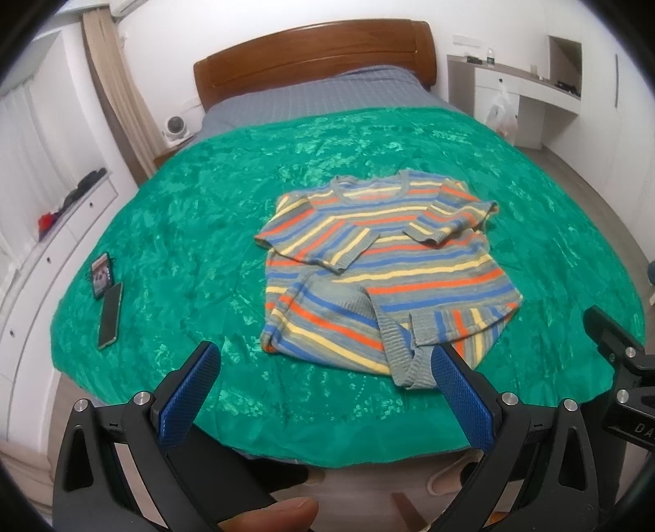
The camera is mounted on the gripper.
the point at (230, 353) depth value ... 0.311 m
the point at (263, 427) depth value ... 0.258 m
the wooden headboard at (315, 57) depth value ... 1.294 m
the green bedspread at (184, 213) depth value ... 0.578 m
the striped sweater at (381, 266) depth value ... 0.359 m
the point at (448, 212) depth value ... 0.419 m
